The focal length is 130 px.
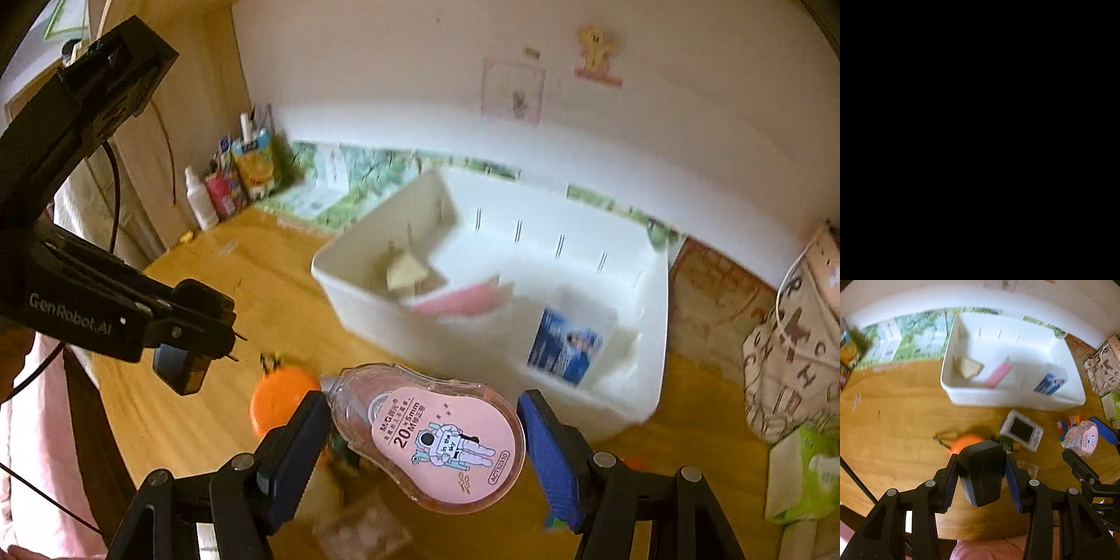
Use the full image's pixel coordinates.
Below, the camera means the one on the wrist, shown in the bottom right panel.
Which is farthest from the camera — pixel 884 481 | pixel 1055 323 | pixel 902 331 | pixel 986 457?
pixel 902 331

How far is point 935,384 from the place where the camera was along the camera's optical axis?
29.6 centimetres

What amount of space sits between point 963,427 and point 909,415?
12.7 cm

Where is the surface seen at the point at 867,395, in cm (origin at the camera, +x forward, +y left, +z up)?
(27.1, 31.2, 7.1)

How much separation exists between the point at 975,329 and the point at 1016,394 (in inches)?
9.83

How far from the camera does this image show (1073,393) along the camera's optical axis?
0.885 ft

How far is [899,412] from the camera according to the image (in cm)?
27.1

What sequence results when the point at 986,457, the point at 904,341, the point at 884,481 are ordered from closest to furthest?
1. the point at 986,457
2. the point at 884,481
3. the point at 904,341

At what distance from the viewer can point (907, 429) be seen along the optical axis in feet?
0.864

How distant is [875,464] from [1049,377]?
17.29 inches

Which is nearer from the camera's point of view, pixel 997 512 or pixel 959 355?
pixel 997 512

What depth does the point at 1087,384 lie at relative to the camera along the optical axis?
36.6cm

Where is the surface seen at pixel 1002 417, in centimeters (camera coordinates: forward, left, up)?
(29.4, -4.9, 0.7)

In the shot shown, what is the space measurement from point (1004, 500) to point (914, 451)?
0.219 meters

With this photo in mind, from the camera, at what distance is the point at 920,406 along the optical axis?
280 mm

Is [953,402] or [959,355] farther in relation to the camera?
[959,355]

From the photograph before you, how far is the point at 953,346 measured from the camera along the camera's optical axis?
278 millimetres

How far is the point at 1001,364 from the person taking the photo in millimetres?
329

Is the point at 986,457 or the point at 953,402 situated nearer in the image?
the point at 986,457

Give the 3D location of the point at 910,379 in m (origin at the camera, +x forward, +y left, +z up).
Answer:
(0.294, 0.172, 0.102)

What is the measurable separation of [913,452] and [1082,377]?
57.3 centimetres

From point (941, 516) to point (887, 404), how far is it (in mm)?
288

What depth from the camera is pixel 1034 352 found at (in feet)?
1.171
